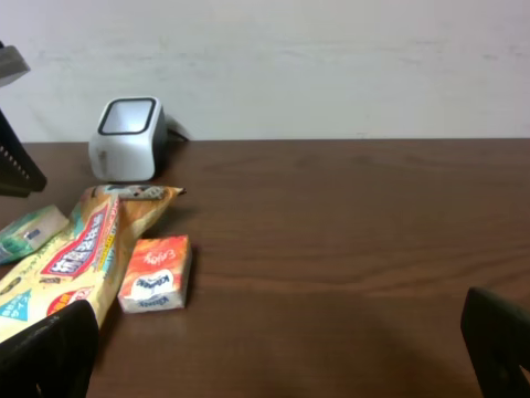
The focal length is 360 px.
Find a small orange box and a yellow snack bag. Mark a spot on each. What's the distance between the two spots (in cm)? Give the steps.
Small orange box: at (154, 291), depth ≈ 28.8 cm
Yellow snack bag: at (72, 271), depth ≈ 30.2 cm
Offset across the image ≈ 7.5 cm
Depth offset = 30.2 - 28.8 = 1.4 cm
Distance = √(offset across the image² + depth offset²) = √(7.5² + 1.4²) = 7.6 cm
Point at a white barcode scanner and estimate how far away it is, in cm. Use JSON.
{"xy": [126, 144], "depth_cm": 47.4}
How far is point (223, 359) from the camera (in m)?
0.263
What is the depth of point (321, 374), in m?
0.249
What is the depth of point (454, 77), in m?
0.542
